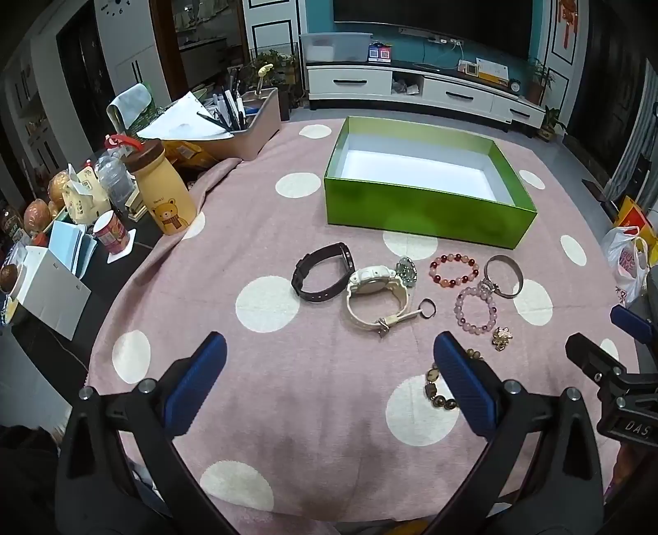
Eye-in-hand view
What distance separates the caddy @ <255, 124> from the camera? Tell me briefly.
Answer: 41.9 centimetres from the camera.
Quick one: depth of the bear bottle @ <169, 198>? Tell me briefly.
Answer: Looks like 29.8 centimetres.
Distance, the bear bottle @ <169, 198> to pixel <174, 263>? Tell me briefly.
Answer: Just about 9.4 centimetres.
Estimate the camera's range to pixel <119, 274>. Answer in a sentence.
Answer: Pixel <119, 274> sits about 29.9 centimetres away.
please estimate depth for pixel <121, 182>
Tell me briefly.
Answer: Approximately 36.1 centimetres.
